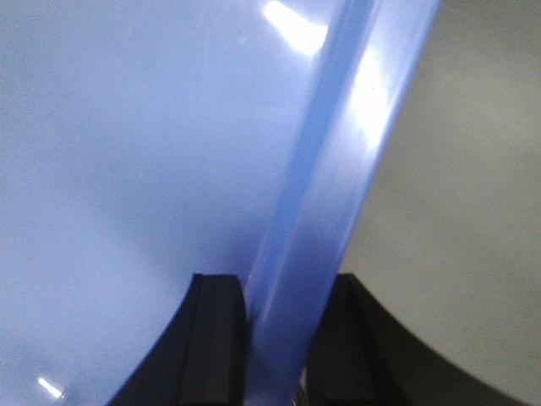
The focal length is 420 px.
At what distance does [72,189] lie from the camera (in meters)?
0.169

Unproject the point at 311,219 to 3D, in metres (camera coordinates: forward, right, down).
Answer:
(0.104, 0.010, 0.008)

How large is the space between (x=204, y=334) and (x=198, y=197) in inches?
3.58

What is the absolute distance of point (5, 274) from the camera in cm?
17.6

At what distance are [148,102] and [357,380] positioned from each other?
0.127 m

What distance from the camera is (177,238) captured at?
0.172 m

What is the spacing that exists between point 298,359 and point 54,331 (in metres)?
0.131

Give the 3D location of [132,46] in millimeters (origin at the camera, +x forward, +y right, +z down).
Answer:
(157, -52, -53)

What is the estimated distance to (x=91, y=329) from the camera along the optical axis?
17.9cm

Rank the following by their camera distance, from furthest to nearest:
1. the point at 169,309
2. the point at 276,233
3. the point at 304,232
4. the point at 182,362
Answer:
1. the point at 169,309
2. the point at 276,233
3. the point at 304,232
4. the point at 182,362

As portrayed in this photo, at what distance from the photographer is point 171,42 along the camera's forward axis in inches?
6.10

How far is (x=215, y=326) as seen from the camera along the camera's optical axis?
0.086m

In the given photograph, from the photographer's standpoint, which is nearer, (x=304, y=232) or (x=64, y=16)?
(x=304, y=232)

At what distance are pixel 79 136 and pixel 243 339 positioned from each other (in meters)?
0.112

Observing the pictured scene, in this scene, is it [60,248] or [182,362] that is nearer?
[182,362]

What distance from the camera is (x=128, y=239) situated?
17.2cm

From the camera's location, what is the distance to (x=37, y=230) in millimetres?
172

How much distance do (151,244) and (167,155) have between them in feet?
0.123

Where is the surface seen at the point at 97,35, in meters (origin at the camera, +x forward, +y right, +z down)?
(0.157, -0.064, -0.057)

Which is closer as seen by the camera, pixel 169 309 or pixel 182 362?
pixel 182 362

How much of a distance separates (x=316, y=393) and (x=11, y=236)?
152 millimetres

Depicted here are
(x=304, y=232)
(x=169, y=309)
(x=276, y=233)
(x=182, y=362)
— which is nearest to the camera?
(x=182, y=362)

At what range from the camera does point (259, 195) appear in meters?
0.164
